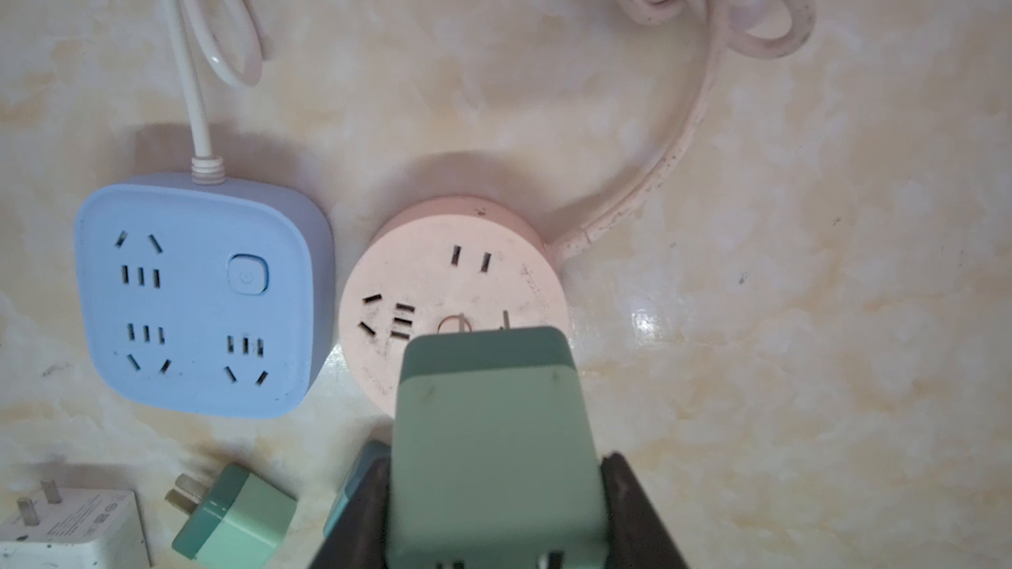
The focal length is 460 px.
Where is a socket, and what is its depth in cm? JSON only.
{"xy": [452, 269], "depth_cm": 18.9}
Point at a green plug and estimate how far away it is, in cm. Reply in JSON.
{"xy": [239, 513], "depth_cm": 23.0}
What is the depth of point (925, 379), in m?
0.238
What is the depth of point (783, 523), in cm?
26.4
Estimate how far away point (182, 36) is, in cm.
17.2
